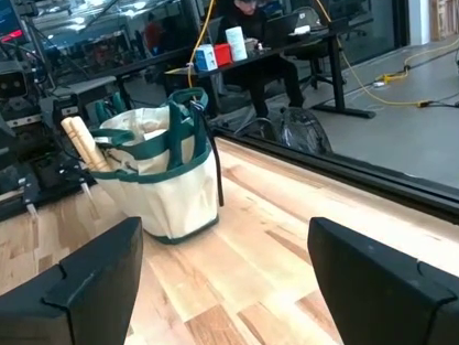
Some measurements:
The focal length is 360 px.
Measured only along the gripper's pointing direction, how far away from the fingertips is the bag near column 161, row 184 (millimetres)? 279
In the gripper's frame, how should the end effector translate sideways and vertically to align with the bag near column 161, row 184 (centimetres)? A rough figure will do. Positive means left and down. [+5, +10]
